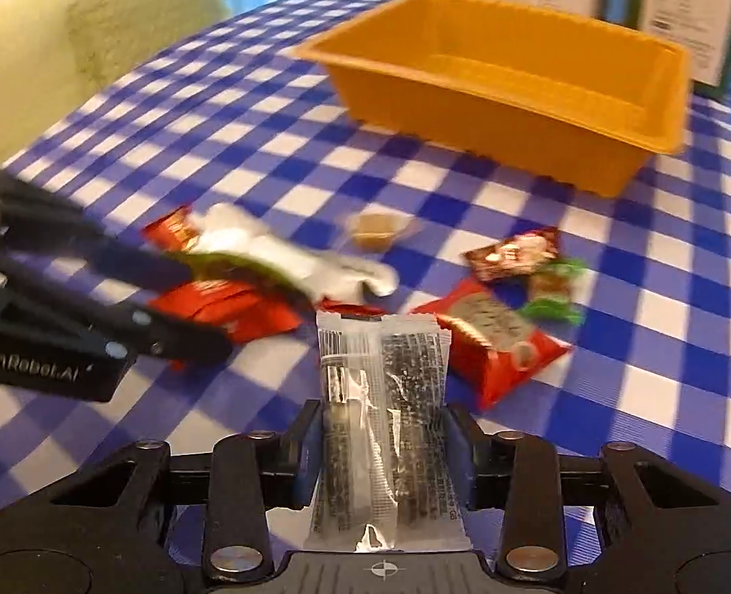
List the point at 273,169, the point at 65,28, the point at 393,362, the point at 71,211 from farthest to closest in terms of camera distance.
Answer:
the point at 65,28, the point at 273,169, the point at 71,211, the point at 393,362

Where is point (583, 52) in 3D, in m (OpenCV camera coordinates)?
(0.196, -0.222, 0.389)

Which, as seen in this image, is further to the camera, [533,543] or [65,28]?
[65,28]

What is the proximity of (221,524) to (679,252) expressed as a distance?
0.297 meters

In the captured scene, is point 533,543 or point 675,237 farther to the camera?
point 675,237

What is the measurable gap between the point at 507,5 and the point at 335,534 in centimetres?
46.2

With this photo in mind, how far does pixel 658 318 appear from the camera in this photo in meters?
0.232

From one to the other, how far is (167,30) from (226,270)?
1.226 m

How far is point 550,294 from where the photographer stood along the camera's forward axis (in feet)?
0.764

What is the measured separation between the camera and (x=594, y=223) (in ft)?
0.942

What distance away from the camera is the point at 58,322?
0.411 feet

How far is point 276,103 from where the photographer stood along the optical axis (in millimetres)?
423

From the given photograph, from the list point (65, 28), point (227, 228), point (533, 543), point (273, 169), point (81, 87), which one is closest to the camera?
point (533, 543)

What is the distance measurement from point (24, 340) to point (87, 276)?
0.188 metres

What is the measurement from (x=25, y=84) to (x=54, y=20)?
7.45 inches

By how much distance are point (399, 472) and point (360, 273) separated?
0.441 ft

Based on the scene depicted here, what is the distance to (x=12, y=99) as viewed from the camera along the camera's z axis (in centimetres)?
104.3

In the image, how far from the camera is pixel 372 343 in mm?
149

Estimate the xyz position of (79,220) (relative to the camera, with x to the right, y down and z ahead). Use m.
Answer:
(-0.127, -0.034, 0.198)

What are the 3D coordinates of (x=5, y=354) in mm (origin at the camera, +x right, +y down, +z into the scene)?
(-99, 16, 113)

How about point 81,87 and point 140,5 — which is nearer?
point 140,5

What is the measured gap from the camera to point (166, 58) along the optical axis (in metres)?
0.546

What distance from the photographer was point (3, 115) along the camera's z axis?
41.05 inches
